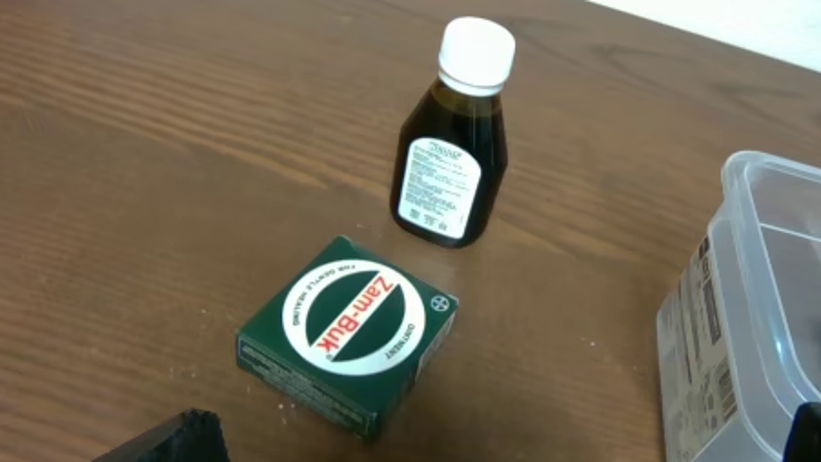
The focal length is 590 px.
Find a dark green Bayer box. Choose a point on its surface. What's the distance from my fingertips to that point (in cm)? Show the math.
Where the fingertips would meet: at (487, 438), depth ~ 9.5 cm
Dark green Bayer box: at (339, 342), depth ~ 22.9 cm
Forward = object depth - fingertip depth = 22.9 - 9.5 = 13.4 cm
Right of the fingertips ~ -5.9 cm
Down from the fingertips ~ 1.0 cm
Total distance = sqrt(forward**2 + right**2 + down**2) = sqrt(13.4**2 + (-5.9)**2 + 1.0**2) = 14.7 cm
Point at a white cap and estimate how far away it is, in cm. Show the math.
Position in the image: (477, 51)
Edge pixels: (441, 48), (509, 65)
Size in pixels = sqrt((509 - 441)**2 + (65 - 48)**2) = 70 px
Physical size ~ 2.9 cm
Depth = focal length * physical size / size in pixels = 590 * 2.9 / 70 = 24.4 cm
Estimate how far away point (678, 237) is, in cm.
36.0
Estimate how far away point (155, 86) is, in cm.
34.2
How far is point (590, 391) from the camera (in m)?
0.269
